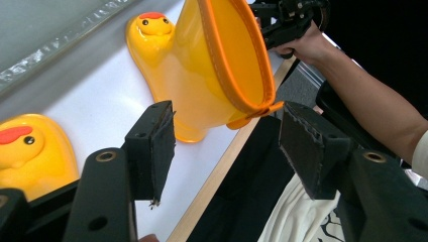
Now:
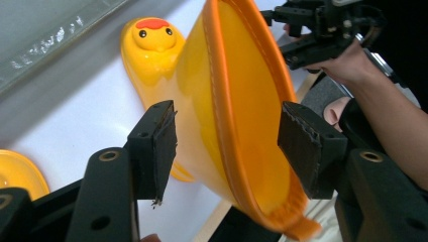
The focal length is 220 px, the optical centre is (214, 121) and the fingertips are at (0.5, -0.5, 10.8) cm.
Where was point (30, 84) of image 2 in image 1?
[54, 67]
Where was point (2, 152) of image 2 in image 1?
[35, 115]
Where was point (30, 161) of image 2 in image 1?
[57, 125]
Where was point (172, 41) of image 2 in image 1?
[168, 29]
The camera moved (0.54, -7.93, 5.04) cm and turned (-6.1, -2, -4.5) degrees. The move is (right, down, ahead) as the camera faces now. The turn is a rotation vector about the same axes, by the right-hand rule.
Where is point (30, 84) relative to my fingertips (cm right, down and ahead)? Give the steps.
Same point in image 1: (54, 67)
Lens distortion: small
Without the rotation = (54, 67) rotated by (6.1, 2, 4.5) degrees = (66, 31)
Parallax in y = 31 - 84 = -53 px
Pixels from centre = 31 - 121 = -90 px
Depth = (focal length * move down - pixels from centre * move ahead) / parallax = (220 * (-7.93) - (-90) * 5.04) / (-53) = (-1744.6 - (-453.6)) / (-53) = -1291 / (-53) = 24.4 cm
Right of the camera: about -20.6 cm
Down from the camera: about -4.2 cm
From the fingertips = (right, down, depth) - fingertips = (-20.6, -4.2, 24.4) - (0.5, -0.5, 10.8) = (-21.1, -3.7, 13.6) cm
Between the fingers? no
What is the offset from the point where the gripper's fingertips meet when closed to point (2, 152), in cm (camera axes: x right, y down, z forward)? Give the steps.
Same point in image 1: (35, 115)
Lens distortion: small
Without the rotation = (35, 115) rotated by (6.1, 2, 4.5) degrees = (47, 78)
Parallax in y = 78 - 152 = -74 px
Pixels from centre = 78 - 121 = -43 px
Depth = (focal length * move down - pixels from centre * move ahead) / parallax = (220 * (-7.93) - (-43) * 5.04) / (-74) = (-1744.6 - (-216.72)) / (-74) = -1527.88 / (-74) = 20.6 cm
Right of the camera: about -20.0 cm
Down from the camera: about 3.0 cm
From the fingertips = (right, down, depth) - fingertips = (-20.0, 3.0, 20.6) - (0.5, -0.5, 10.8) = (-20.5, 3.5, 9.8) cm
Between the fingers? no
